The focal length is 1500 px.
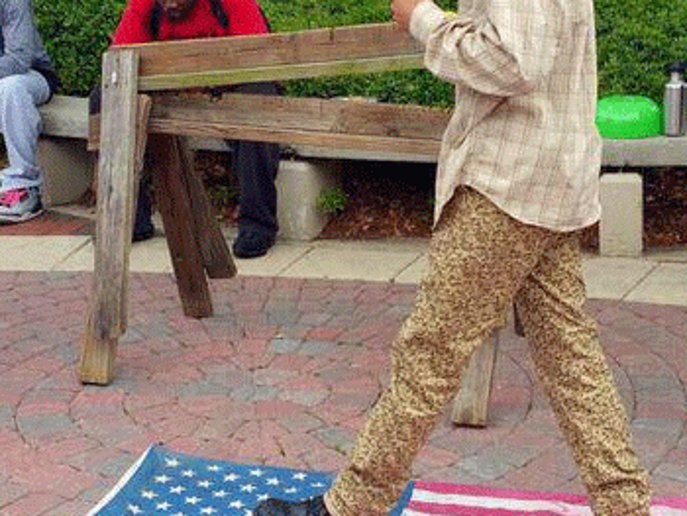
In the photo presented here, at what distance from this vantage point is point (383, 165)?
738 cm

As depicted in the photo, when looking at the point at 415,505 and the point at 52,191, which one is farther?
the point at 52,191

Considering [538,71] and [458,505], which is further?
[458,505]

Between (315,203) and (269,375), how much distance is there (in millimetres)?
1833

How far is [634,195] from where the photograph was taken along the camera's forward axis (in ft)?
20.6

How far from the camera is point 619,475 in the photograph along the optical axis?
3.54 metres

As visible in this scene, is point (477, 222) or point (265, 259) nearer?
point (477, 222)

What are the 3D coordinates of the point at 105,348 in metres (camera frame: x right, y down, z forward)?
(-0.79, 0.30, 5.04)

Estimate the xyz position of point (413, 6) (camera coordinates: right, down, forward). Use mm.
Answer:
(157, -565, 3358)

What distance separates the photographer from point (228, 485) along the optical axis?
4.23 metres

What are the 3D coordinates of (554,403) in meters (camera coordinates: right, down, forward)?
(0.51, 0.35, 3.60)

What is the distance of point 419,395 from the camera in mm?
3506

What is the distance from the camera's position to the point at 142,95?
4990 millimetres

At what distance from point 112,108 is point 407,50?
1043 mm

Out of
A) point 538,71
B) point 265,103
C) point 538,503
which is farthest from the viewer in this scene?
point 265,103

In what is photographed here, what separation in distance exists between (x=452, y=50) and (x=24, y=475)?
1.95 metres

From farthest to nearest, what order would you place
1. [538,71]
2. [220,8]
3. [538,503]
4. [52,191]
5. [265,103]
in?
1. [52,191]
2. [220,8]
3. [265,103]
4. [538,503]
5. [538,71]

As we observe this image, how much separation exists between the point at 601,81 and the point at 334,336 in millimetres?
2132

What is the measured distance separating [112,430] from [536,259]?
1.78 metres

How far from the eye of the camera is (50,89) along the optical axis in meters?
7.59

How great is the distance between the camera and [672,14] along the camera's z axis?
7.27 metres

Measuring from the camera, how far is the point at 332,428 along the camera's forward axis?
4666 millimetres

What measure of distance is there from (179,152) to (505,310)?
83.4 inches
